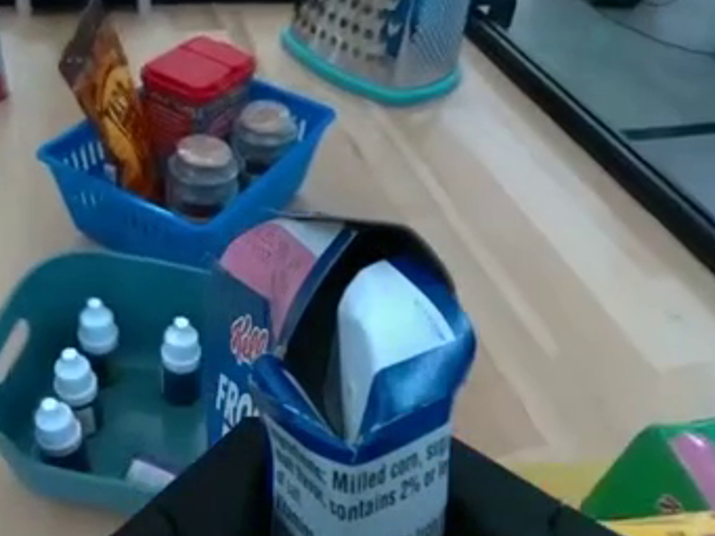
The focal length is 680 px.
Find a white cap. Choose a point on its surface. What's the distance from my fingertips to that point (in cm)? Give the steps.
Where the fingertips would meet: at (341, 451), depth ≈ 10.9 cm
White cap: at (179, 338), depth ≈ 30.6 cm
Forward = object depth − fingertip depth = 30.6 − 10.9 = 19.7 cm
Right of the fingertips ≈ -5.3 cm
Down from the fingertips ≈ -1.7 cm
Distance = √(forward² + right² + down²) = √(19.7² + (-5.3)² + (-1.7)²) = 20.5 cm
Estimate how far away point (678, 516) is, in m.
0.172
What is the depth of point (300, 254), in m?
0.088
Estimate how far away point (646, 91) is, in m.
2.636
